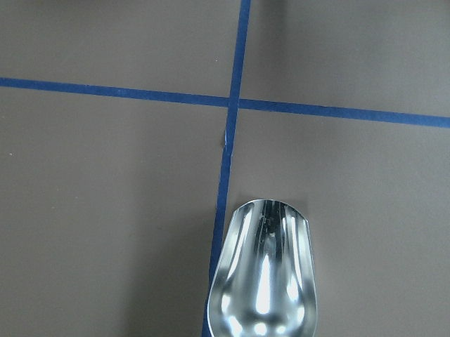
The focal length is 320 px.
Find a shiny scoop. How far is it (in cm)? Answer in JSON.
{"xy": [264, 274], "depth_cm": 31.1}
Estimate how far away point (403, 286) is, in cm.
31.6
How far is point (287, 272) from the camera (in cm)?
31.0
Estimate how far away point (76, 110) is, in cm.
35.5
